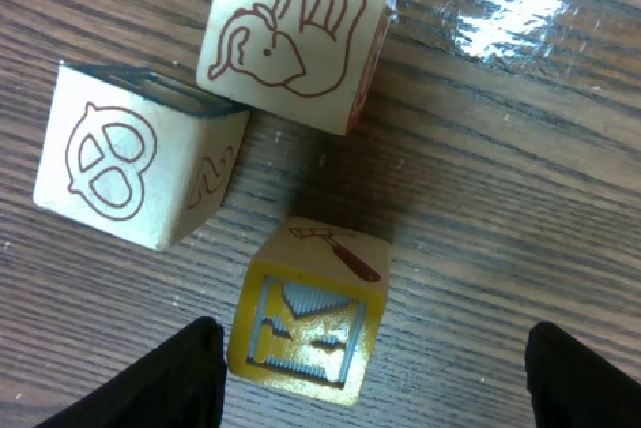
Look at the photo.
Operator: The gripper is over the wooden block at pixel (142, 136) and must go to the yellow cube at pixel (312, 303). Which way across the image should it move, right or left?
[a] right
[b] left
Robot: [a] right
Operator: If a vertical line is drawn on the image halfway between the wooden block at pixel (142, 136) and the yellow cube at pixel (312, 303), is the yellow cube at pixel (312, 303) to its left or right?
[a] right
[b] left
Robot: [a] right
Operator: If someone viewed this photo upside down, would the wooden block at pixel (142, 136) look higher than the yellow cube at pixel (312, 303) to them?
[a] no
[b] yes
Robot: [a] no
